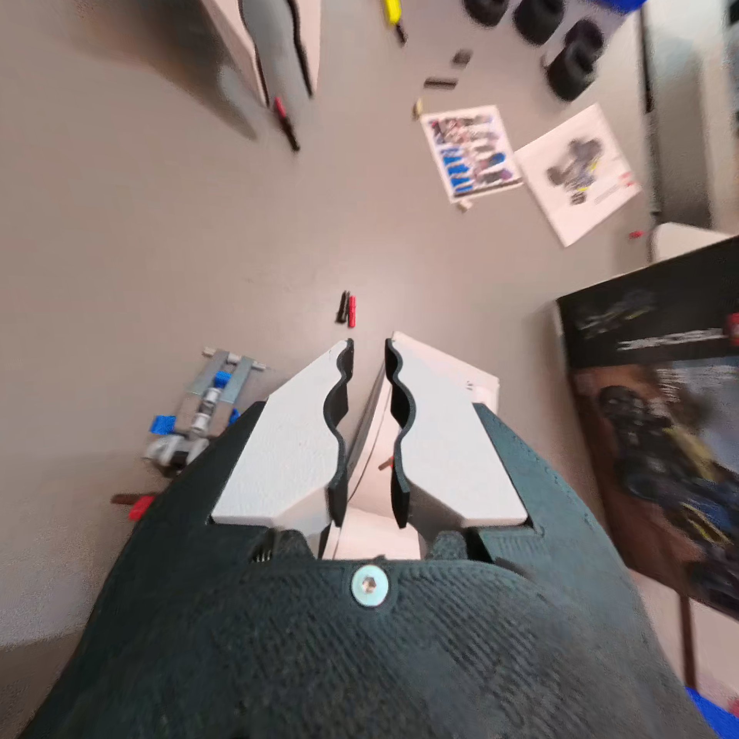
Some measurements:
1. Depth estimate for the grey table @ (x=159, y=240), please. Roughly is fine.
8 inches.
2. What is the depth value of the point at (x=435, y=274)? Roughly is fine.
10 inches.
3. Could you work out the distance between the grey table @ (x=159, y=240) and the point at (x=526, y=389)? Roughly is fine.
12 inches.
4. How far from the camera would you say the point at (x=727, y=343) is? Roughly is fine.
7 inches.
